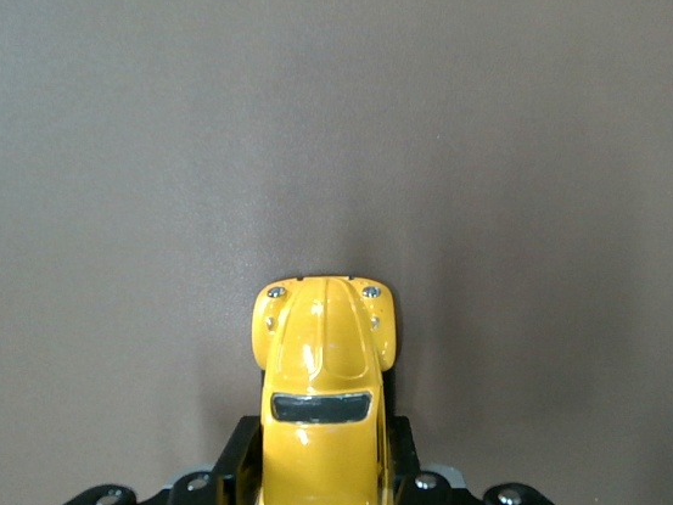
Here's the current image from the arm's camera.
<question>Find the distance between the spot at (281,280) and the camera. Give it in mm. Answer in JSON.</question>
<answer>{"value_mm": 162}</answer>
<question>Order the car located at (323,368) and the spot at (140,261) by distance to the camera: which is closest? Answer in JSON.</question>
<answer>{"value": "car located at (323,368)"}</answer>
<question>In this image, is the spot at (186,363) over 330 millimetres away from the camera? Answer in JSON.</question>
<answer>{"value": false}</answer>
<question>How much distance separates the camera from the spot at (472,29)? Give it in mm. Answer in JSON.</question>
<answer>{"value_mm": 164}</answer>
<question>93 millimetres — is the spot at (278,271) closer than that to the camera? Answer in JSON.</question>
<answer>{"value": false}</answer>
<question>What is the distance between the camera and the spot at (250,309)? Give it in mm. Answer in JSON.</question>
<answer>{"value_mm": 166}</answer>
